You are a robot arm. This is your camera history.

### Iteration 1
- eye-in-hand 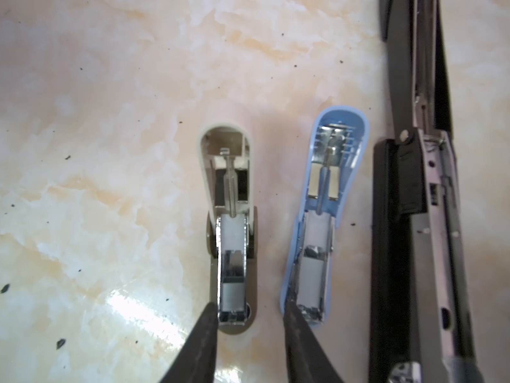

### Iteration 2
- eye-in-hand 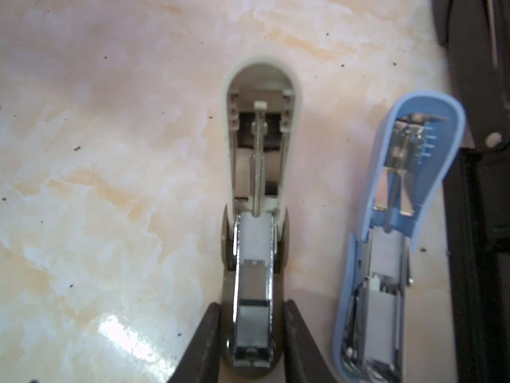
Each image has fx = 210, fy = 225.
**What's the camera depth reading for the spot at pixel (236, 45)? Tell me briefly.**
14.6 centimetres or so.

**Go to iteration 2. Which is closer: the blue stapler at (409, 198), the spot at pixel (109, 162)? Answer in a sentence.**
The blue stapler at (409, 198) is closer to the camera.

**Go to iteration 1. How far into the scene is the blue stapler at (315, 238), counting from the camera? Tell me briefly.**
12.0 centimetres.

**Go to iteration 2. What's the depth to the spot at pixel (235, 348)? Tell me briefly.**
Roughly 8.3 centimetres.

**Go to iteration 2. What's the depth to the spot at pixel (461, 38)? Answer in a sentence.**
It's 12.9 centimetres away.

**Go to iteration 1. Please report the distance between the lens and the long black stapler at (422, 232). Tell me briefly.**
Roughly 11.2 centimetres.

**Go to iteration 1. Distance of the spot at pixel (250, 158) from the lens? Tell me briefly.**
Maybe 8.8 centimetres.

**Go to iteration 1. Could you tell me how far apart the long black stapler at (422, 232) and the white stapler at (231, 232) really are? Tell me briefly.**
9.8 centimetres or so.

